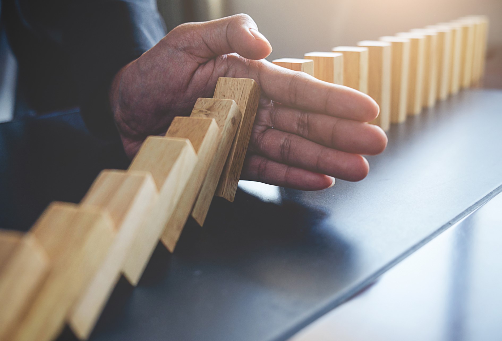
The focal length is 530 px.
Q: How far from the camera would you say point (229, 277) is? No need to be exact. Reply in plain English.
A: The camera is 0.25 m from point (229, 277).
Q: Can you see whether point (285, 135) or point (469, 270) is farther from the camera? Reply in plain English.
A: Farther: point (285, 135)
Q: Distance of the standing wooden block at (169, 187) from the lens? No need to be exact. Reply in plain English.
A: The camera is 0.25 m from the standing wooden block at (169, 187).
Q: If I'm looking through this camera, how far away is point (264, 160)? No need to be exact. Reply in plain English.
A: 0.34 m from the camera.
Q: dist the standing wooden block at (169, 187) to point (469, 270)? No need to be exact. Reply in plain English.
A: Somewhere around 0.15 m.
